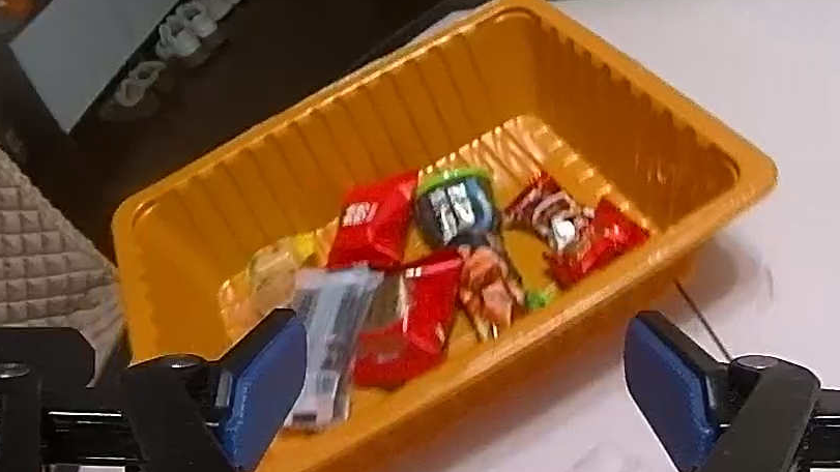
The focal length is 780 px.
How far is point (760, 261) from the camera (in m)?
0.347
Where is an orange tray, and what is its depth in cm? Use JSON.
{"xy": [521, 93], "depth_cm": 45.9}
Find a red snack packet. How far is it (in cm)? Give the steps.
Location: (372, 229)
Opposite edges: (341, 214), (408, 226)
Apparent span = sqrt((408 - 341)**2 + (226 - 214)**2) = 68 px
True span ~ 3.6 cm
Depth = focal length * true span / apparent span = 780 * 3.6 / 68 = 41.3 cm
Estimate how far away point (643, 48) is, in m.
0.493
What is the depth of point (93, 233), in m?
1.784
